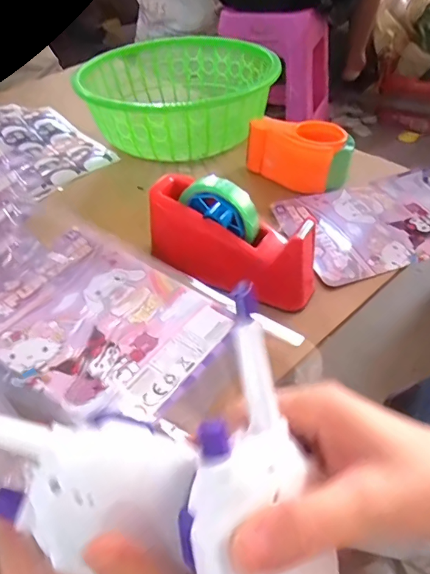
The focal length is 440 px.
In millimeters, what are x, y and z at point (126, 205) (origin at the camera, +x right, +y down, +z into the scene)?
(-135, -124, 670)

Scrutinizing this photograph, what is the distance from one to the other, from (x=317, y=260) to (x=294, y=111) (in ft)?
3.257

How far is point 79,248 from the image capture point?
503mm

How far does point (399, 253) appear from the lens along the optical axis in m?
0.552

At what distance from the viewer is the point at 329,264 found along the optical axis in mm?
539

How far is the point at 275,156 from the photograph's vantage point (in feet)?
2.131

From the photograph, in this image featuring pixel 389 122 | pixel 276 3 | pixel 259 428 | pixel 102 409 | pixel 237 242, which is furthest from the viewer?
pixel 389 122

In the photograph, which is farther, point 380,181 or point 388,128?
point 388,128

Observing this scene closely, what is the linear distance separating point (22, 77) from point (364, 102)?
46.24 inches

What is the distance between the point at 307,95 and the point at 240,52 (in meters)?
0.577

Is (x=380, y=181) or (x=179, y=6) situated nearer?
(x=380, y=181)

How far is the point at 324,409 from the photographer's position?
0.202 m

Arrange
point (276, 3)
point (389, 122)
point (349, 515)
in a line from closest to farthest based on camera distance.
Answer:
point (349, 515) → point (276, 3) → point (389, 122)

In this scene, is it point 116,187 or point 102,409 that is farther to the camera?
point 116,187

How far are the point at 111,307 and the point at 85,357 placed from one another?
0.061 metres

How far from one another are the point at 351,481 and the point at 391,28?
1985 millimetres

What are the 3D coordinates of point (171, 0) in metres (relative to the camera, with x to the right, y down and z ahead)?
(-0.145, -0.955, 1.459)

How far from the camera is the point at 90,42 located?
2439 millimetres

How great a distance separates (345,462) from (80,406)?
24.0 cm

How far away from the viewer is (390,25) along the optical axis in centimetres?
170.0

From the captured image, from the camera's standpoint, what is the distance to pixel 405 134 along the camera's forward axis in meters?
1.628

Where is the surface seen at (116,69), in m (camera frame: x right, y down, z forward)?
(-0.186, -0.412, 0.828)

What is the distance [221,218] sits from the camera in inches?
19.49
